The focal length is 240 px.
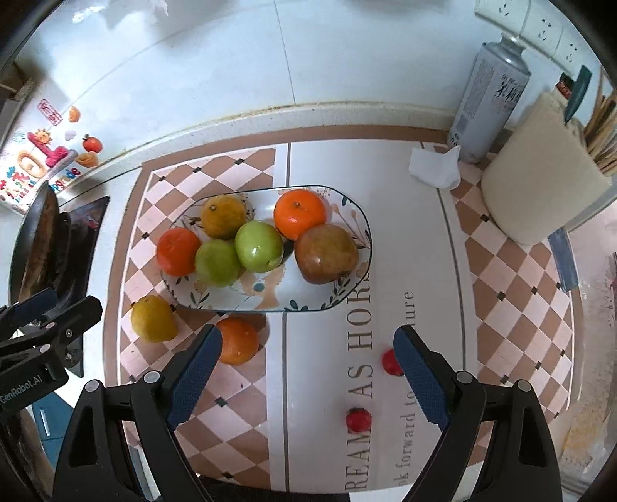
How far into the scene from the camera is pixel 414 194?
0.304 m

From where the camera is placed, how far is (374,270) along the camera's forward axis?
10.95 inches

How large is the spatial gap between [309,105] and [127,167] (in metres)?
0.414

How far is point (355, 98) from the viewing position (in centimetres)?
31.1

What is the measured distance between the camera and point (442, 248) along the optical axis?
0.276 meters

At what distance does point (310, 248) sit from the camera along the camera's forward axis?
22.5 cm

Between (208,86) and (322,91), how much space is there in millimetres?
179

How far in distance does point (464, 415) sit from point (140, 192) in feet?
1.718

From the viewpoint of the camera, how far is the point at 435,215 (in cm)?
29.1

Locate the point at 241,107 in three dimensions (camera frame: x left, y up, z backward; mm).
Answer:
(107, 254, -322)

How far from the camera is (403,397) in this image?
0.746 feet

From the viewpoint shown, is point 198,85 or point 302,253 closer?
point 302,253

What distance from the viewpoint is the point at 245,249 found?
0.802 feet

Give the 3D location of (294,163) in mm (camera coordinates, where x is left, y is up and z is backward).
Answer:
(20, 149, -340)

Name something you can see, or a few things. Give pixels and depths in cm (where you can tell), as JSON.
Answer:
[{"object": "oval floral plate", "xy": [347, 209], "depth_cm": 28.0}, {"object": "spray can", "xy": [490, 97]}, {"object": "cream container", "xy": [540, 174]}, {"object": "brownish fruit", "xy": [326, 253], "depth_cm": 22.1}, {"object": "yellow citrus", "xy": [153, 319], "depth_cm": 23.7}, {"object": "crumpled tissue", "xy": [436, 166], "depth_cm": 30.0}]

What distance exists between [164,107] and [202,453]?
535 mm

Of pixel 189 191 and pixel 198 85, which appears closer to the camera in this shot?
pixel 198 85

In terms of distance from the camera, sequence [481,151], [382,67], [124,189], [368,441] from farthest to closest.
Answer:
[124,189], [481,151], [382,67], [368,441]
